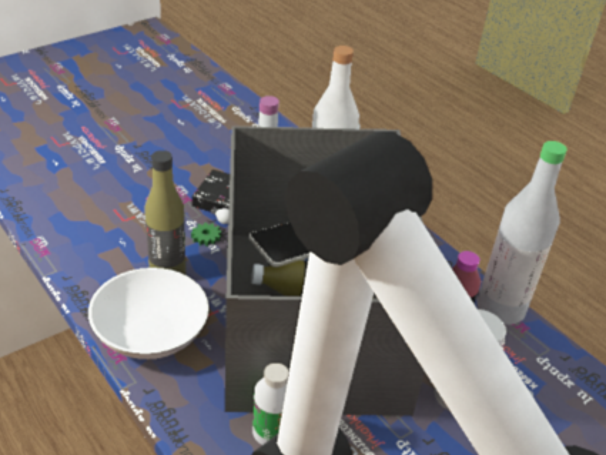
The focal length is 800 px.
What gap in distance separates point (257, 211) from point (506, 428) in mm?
824

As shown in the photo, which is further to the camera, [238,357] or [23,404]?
[23,404]

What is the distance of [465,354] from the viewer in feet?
1.870

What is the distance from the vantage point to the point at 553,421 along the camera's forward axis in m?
1.130

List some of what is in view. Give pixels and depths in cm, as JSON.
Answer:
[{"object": "gear", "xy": [206, 230], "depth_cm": 137.9}, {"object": "bowl", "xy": [149, 313], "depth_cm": 122.2}, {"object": "bottle", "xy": [524, 241], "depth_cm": 116.6}]

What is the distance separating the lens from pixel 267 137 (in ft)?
4.132

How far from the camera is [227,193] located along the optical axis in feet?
4.704

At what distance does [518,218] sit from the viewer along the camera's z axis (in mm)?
1157

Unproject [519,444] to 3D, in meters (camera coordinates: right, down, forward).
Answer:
(0.153, 0.153, 0.577)

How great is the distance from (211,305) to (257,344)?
25.7 centimetres

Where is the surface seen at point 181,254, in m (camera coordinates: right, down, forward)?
(-0.191, 0.042, 1.254)

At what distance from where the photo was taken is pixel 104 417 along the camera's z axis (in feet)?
7.175

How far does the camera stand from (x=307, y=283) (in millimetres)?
639

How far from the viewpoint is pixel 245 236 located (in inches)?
54.45

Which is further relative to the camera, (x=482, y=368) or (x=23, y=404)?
(x=23, y=404)

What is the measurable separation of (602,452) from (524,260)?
280 mm

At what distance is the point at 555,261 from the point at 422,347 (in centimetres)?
240.2
